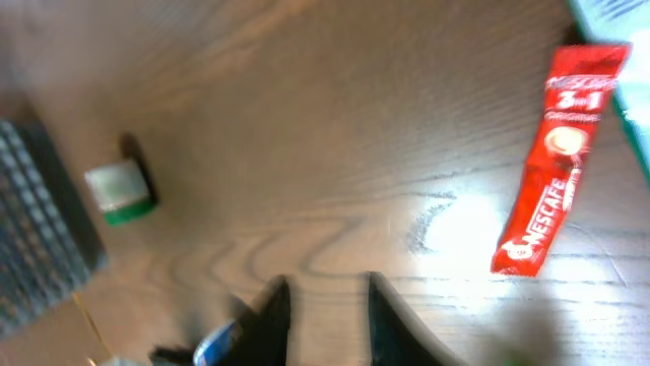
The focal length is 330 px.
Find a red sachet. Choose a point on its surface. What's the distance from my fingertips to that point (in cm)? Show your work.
Where the fingertips would meet: pixel (321, 302), depth ~ 9.5 cm
Red sachet: pixel (581, 81), depth ~ 17.3 cm
Ahead = object depth - fingertip depth = 17.3 - 9.5 = 7.8 cm
Right of the fingertips ~ 13.8 cm
Down from the fingertips ~ -8.8 cm
Total distance = sqrt(ahead**2 + right**2 + down**2) = sqrt(7.8**2 + 13.8**2 + (-8.8)**2) = 18.1 cm
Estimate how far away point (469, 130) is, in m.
0.227
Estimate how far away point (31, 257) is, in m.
0.579
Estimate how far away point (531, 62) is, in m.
0.195
